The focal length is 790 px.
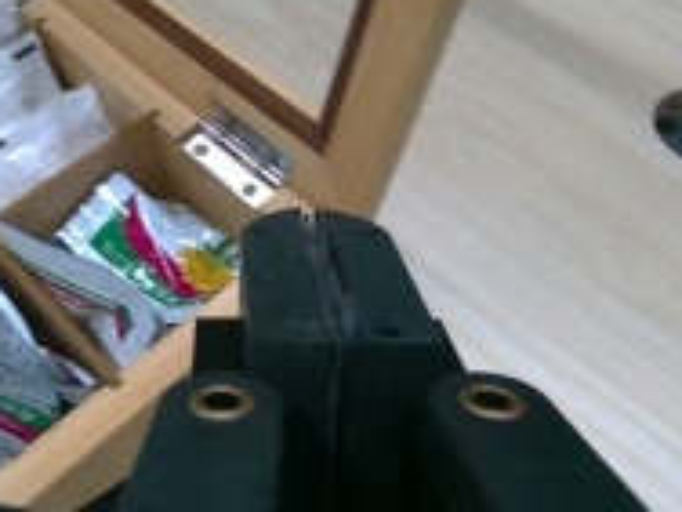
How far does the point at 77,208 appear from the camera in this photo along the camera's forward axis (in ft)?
0.85

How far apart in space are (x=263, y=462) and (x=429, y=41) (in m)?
0.16

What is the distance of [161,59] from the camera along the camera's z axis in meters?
0.27

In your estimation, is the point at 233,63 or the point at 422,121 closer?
the point at 233,63

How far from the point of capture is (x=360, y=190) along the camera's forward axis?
0.770 feet

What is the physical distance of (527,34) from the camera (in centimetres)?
40.4

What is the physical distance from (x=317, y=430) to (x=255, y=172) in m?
0.18

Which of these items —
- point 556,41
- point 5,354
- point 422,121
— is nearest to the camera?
point 5,354

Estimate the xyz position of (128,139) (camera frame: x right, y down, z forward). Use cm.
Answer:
(-7.2, -3.9, 25.9)

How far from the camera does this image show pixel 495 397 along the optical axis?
0.08 meters

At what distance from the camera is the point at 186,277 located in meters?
0.25

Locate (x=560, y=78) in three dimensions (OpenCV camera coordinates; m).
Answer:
(0.103, -0.085, 0.388)

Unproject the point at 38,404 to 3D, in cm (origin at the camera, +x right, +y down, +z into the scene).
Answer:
(-8.2, 4.0, 20.6)

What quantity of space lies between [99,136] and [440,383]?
0.24m

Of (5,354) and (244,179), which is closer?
(5,354)

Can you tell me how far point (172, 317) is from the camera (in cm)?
22.5

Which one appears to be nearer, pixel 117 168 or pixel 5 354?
pixel 5 354

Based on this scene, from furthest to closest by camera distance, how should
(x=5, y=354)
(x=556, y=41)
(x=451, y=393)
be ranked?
(x=556, y=41) → (x=5, y=354) → (x=451, y=393)

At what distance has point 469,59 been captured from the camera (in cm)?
39.2

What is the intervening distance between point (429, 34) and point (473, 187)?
157 mm

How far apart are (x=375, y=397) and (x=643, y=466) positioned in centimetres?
23.6

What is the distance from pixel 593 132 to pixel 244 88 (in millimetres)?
187

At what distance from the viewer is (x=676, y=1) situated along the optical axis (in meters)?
0.42
